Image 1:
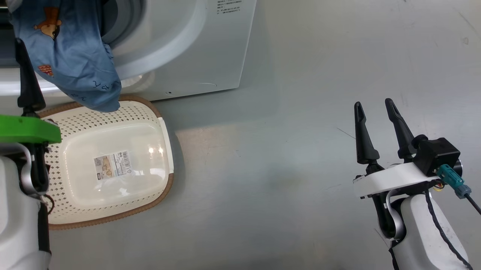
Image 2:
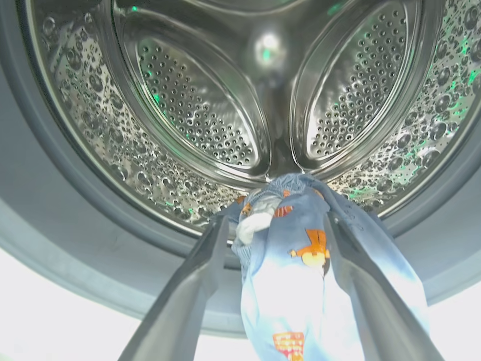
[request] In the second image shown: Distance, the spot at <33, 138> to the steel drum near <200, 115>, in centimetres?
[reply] approximately 35.5 centimetres
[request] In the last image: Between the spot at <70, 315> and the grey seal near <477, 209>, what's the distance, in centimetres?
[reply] approximately 29.7 centimetres
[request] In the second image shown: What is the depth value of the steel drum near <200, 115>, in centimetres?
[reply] approximately 49.6 centimetres
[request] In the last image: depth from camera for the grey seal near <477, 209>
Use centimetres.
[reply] approximately 14.8 centimetres
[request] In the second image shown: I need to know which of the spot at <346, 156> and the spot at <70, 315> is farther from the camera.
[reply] the spot at <346, 156>
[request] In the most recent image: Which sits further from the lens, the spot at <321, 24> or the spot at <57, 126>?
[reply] the spot at <321, 24>
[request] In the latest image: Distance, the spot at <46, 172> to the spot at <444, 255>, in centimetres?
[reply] approximately 26.9 centimetres
